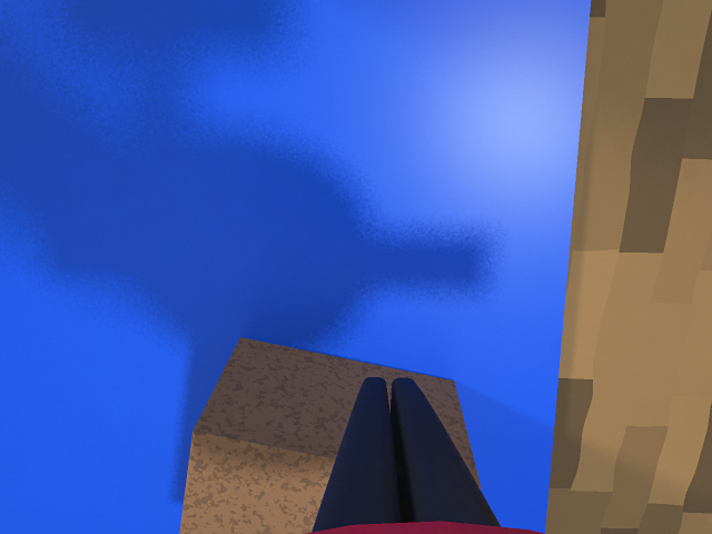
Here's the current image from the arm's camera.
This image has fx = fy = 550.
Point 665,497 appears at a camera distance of 20.8 cm.
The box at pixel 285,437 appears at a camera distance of 14.4 cm.
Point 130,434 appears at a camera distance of 20.3 cm.
